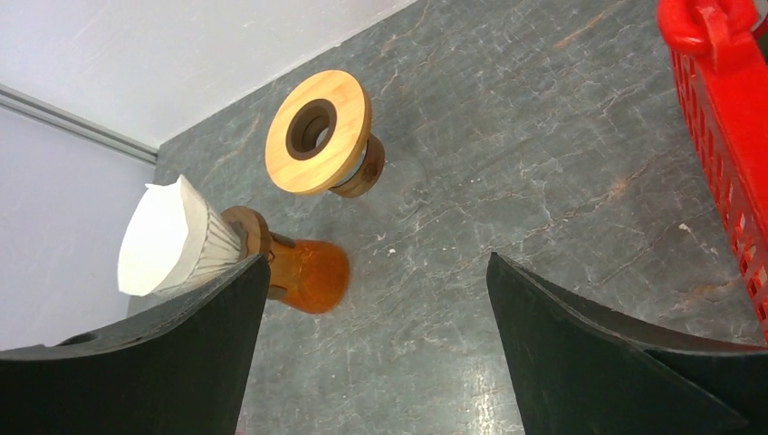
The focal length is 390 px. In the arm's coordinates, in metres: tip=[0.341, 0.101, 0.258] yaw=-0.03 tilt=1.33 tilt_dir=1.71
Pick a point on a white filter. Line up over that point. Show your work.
White filter: pixel (179, 248)
Spot straight below the gripper: (536, 326)
Offset right in the image ≈ -0.197 m
Offset up in the image ≈ 0.050 m
Image right, in the arm's axes = (cos(yaw), sin(yaw)) = (cos(-0.03), sin(-0.03)) = (1.000, -0.030)
Image up, in the arm's axes = (-sin(yaw), cos(yaw)) = (0.030, 1.000)
Move = offset right · image right + offset up · image up = -0.197 · (1.000, -0.030) + 0.050 · (0.030, 1.000) = (-0.196, 0.056) m
New position = tip + move = (0.341, 0.101) + (-0.196, 0.056) = (0.145, 0.157) m
Length of the move = √((-0.196)² + 0.056²) = 0.204 m
Lined up already (within 0.02 m)? 0.204 ≥ 0.02, so no
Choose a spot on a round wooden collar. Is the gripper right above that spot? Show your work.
Round wooden collar: pixel (326, 104)
Spot straight below the gripper: (536, 326)
Offset right in the image ≈ -0.118 m
Offset up in the image ≈ 0.189 m
Image right, in the arm's axes = (cos(yaw), sin(yaw)) = (cos(-0.03), sin(-0.03)) = (1.000, -0.030)
Image up, in the arm's axes = (-sin(yaw), cos(yaw)) = (0.030, 1.000)
Move = offset right · image right + offset up · image up = -0.118 · (1.000, -0.030) + 0.189 · (0.030, 1.000) = (-0.112, 0.193) m
New position = tip + move = (0.341, 0.101) + (-0.112, 0.193) = (0.229, 0.294) m
Length of the move = √((-0.112)² + 0.193²) = 0.223 m
Lined up (within 0.02 m)? 0.223 ≥ 0.02, so no
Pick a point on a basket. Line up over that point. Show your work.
Basket: pixel (705, 26)
Spot straight below the gripper: (536, 326)
Offset right in the image ≈ 0.114 m
Offset up in the image ≈ 0.051 m
Image right, in the arm's axes = (cos(yaw), sin(yaw)) = (cos(-0.03), sin(-0.03)) = (1.000, -0.030)
Image up, in the arm's axes = (-sin(yaw), cos(yaw)) = (0.030, 1.000)
Move = offset right · image right + offset up · image up = 0.114 · (1.000, -0.030) + 0.051 · (0.030, 1.000) = (0.116, 0.048) m
New position = tip + move = (0.341, 0.101) + (0.116, 0.048) = (0.457, 0.149) m
Length of the move = √(0.116² + 0.048²) = 0.126 m
Lined up already (within 0.02 m)? 0.126 ≥ 0.02, so no
